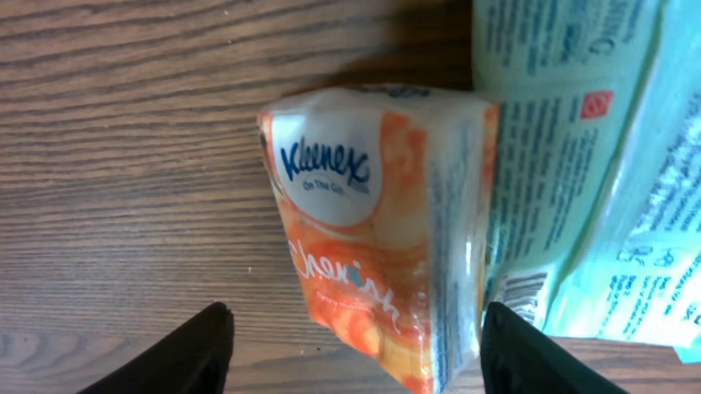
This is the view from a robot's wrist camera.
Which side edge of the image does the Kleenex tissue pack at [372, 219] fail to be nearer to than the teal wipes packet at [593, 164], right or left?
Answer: Right
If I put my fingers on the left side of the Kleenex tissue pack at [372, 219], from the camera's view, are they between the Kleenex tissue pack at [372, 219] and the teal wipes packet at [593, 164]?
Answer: No
